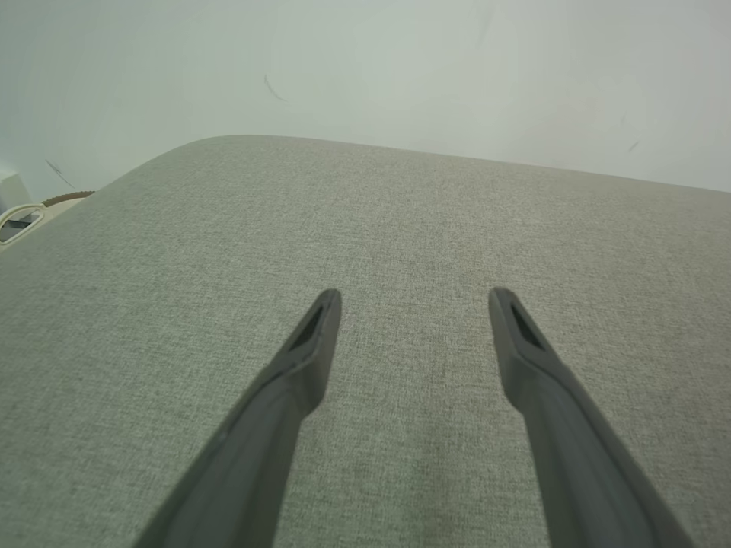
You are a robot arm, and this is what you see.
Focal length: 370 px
closer to camera: the spot at (512,310) or the spot at (561,92)? Tell me briefly.
Answer:
Pretty sure it's the spot at (512,310).
The spot at (633,386) closer than the spot at (479,74)?
Answer:
yes
which of the spot at (467,264) and the spot at (300,73) does the camera see from farther away
Tell me briefly.
Answer:
That would be the spot at (300,73).
Taking depth into account, what's the distance between the spot at (561,92) and the spot at (467,264)? Round it. Tell me briefly.
Answer:
Close to 42cm.
Taking depth into account, what's the distance between the spot at (479,74) and the spot at (633,386)? Round it. Tell me briefly.
Answer:
~47cm
How far into the scene is the spot at (374,350), counting from the camera? Round it. Tell me briefly.
Answer:
Approximately 18cm.
Any idea how far the spot at (512,310) is from the spot at (374,350)? Round it. Tell me briefly.
Answer:
Estimated: 10cm.
